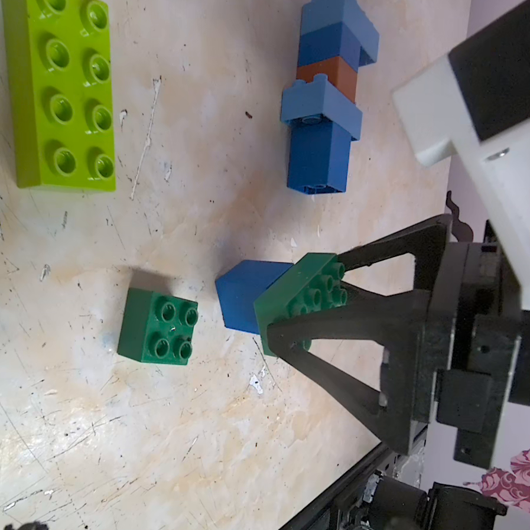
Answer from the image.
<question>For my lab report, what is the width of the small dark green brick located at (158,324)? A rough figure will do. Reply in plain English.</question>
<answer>The small dark green brick located at (158,324) has a width of 4 centimeters.</answer>
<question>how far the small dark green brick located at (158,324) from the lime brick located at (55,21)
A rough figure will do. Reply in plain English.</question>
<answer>The distance separating the small dark green brick located at (158,324) and the lime brick located at (55,21) is roughly 11 centimeters.</answer>
